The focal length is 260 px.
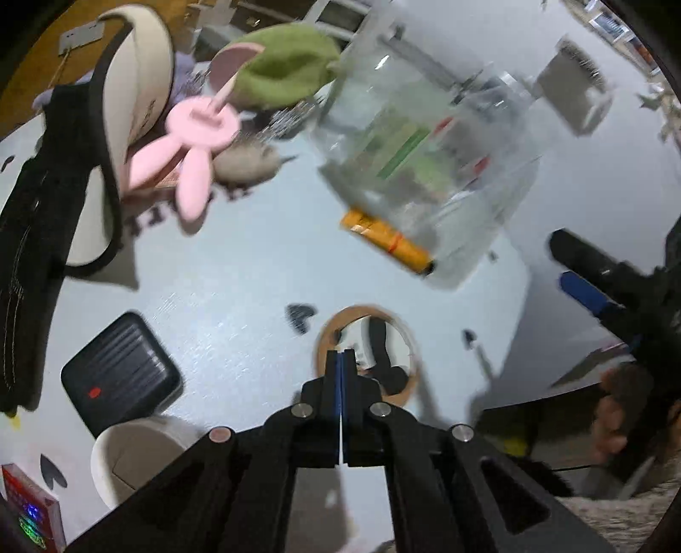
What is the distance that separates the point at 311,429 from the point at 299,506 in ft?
0.43

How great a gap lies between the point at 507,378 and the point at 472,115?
0.75m

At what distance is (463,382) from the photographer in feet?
0.83

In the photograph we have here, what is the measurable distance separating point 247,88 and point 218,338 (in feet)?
0.77

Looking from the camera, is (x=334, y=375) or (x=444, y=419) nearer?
(x=334, y=375)

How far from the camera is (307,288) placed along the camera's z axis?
0.21 m

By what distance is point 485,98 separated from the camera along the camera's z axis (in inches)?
5.40

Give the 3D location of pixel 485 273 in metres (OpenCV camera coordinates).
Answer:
(0.233, -0.028, 0.365)

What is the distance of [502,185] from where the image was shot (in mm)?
448

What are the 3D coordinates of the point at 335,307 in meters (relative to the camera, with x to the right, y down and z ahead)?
(-0.002, 0.013, 0.217)

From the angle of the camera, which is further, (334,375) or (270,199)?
(270,199)

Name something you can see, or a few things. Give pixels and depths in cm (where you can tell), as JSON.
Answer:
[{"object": "green plush", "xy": [281, 64]}, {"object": "black box", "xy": [119, 374]}, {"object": "white table", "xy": [238, 272], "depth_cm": 18.9}, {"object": "white cup", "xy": [141, 460]}, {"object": "cream visor", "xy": [136, 77]}, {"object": "black glove", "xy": [34, 213]}]

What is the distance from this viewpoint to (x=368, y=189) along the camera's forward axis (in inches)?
11.70

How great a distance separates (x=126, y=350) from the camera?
114mm

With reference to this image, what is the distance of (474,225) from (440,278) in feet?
0.63

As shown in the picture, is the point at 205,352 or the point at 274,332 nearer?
the point at 205,352

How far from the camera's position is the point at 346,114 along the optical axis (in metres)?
0.25

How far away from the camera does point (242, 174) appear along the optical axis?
0.20 metres
